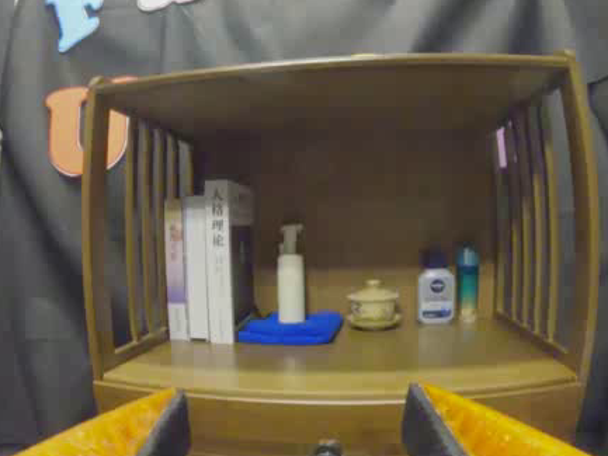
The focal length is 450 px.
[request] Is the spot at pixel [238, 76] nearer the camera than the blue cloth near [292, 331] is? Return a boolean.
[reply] True
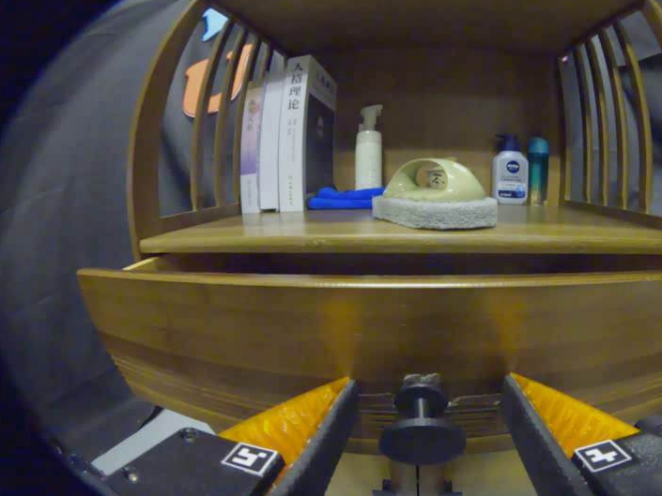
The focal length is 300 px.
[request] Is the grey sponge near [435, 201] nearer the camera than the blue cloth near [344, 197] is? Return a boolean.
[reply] True
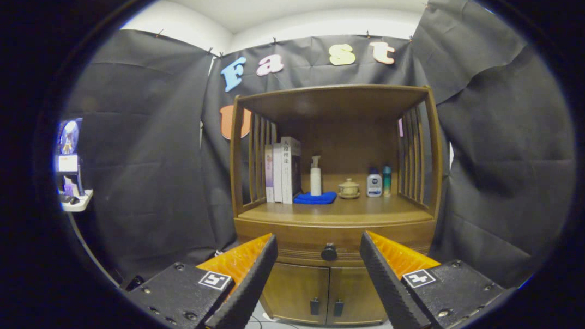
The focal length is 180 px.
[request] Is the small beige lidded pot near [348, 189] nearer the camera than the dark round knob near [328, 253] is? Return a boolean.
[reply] False
